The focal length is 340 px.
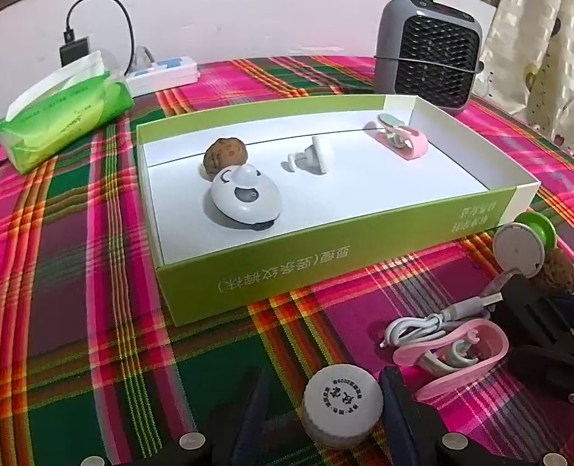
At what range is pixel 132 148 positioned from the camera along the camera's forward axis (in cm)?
25.8

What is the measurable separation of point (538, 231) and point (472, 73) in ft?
0.787

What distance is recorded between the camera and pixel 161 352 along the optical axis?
0.130 metres

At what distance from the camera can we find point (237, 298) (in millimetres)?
142

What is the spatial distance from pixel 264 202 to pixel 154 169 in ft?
0.337

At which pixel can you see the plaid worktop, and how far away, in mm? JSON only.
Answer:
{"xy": [44, 328], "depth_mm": 134}

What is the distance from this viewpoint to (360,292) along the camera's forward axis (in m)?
0.157

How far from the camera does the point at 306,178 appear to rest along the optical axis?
0.225 m

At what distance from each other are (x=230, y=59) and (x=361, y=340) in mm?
548

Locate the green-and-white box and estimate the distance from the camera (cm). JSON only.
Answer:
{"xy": [189, 278], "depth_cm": 12.2}

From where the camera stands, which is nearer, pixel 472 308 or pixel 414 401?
pixel 414 401

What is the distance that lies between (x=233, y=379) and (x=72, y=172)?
0.222 meters

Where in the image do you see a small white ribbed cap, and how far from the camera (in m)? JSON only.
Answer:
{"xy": [343, 406], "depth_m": 0.099}

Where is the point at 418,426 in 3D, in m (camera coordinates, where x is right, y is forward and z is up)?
(0.034, 0.074, -0.050)

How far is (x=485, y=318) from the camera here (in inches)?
5.34

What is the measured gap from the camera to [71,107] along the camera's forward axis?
273 mm

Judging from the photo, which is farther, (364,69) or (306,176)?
(364,69)

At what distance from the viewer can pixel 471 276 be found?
0.551ft

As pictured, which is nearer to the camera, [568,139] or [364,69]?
[364,69]

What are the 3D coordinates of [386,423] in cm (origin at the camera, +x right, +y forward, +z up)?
(3.0, 9.1, -5.8)
